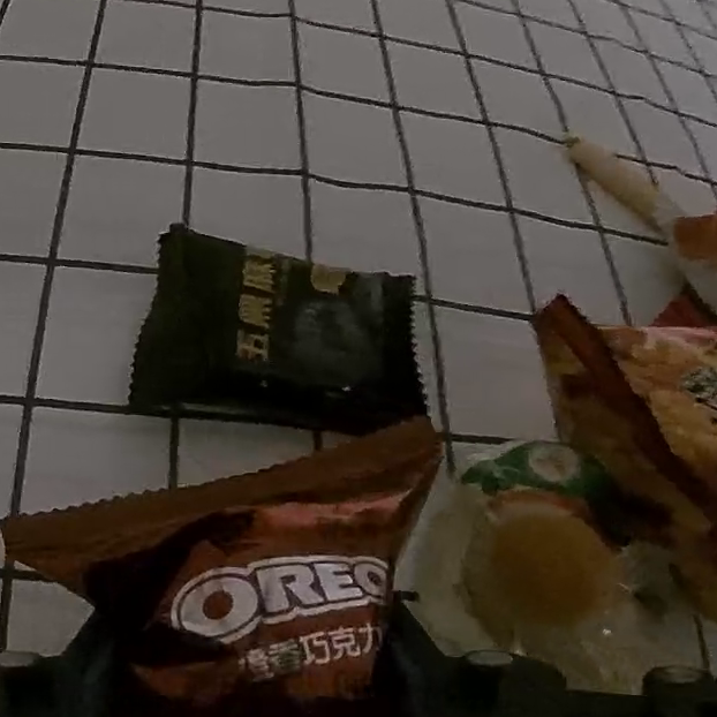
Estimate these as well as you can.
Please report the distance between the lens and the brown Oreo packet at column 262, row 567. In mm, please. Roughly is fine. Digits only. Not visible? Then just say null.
131
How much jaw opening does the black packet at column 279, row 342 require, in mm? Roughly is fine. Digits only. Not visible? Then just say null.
43
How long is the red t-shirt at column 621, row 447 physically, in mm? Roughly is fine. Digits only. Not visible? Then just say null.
null
